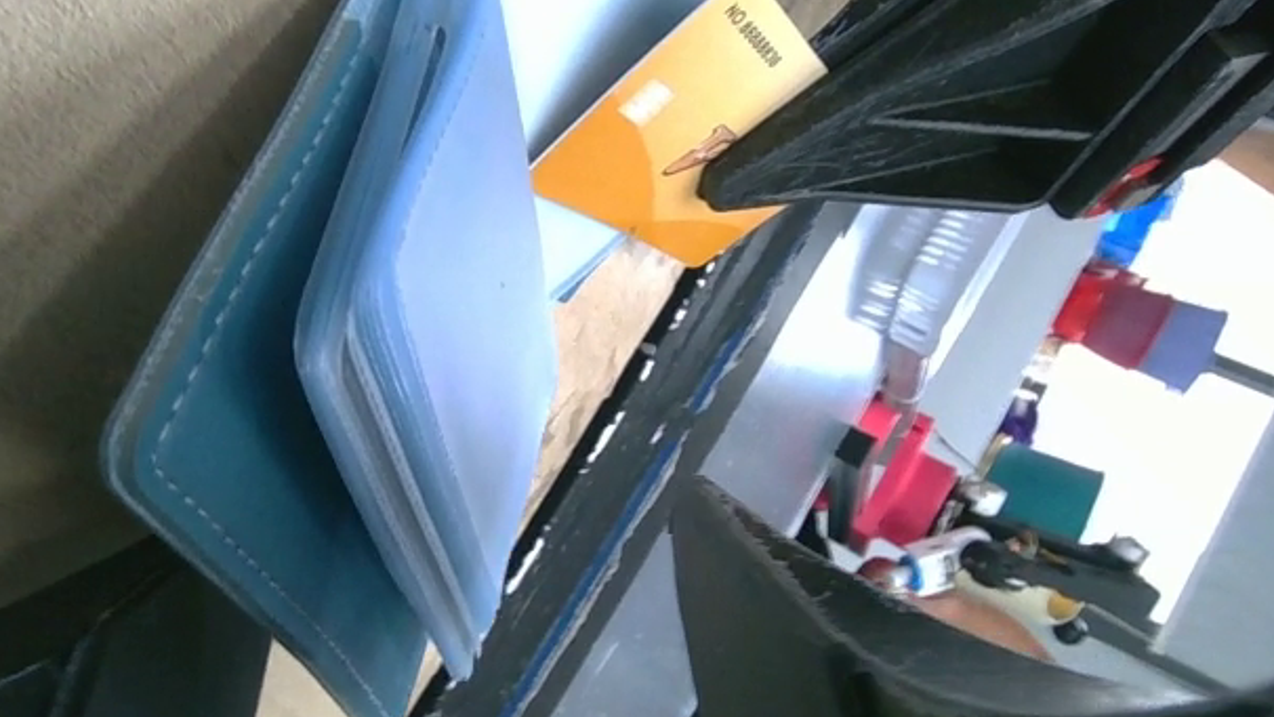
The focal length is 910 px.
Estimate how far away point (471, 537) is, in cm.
12.4
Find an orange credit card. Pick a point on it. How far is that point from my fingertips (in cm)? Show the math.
Where the fingertips would meet: at (473, 489), depth ~ 14.8 cm
Orange credit card: at (659, 144), depth ~ 18.2 cm
Ahead = object depth - fingertip depth = 18.2 - 14.8 = 3.4 cm
Right of the fingertips ~ 3.5 cm
Down from the fingertips ~ -6.4 cm
Total distance = sqrt(ahead**2 + right**2 + down**2) = sqrt(3.4**2 + 3.5**2 + (-6.4)**2) = 8.0 cm
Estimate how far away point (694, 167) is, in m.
0.194
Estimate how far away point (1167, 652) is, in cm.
233.2
